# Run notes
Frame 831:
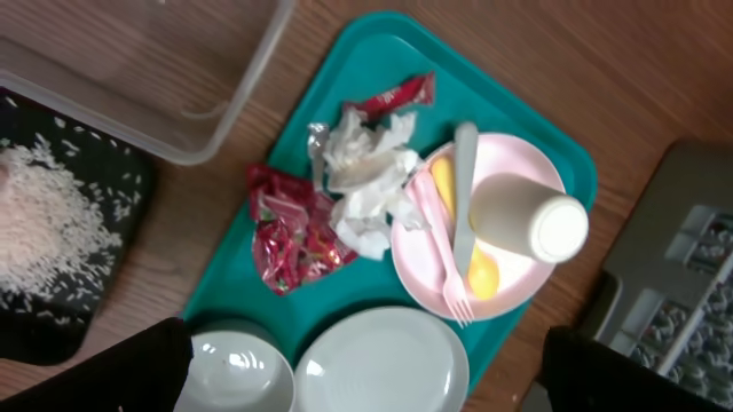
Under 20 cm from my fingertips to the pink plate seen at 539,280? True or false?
false
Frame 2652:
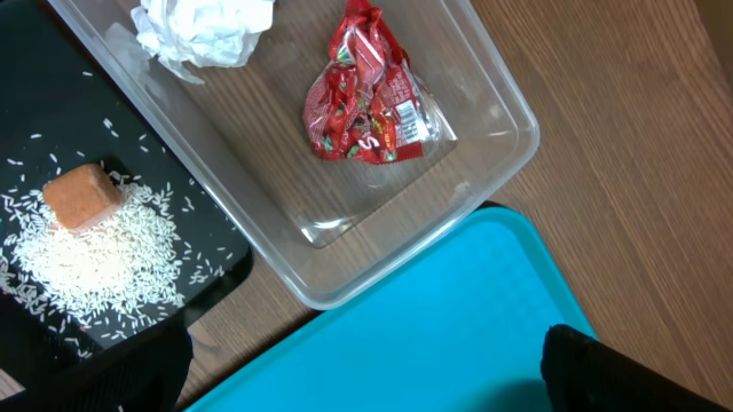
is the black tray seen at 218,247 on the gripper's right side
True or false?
false
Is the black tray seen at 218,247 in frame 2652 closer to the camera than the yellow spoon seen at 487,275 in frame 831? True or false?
true
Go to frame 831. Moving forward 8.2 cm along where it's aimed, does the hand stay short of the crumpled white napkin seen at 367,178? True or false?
true
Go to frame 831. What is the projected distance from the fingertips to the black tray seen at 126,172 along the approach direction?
approx. 21.1 cm
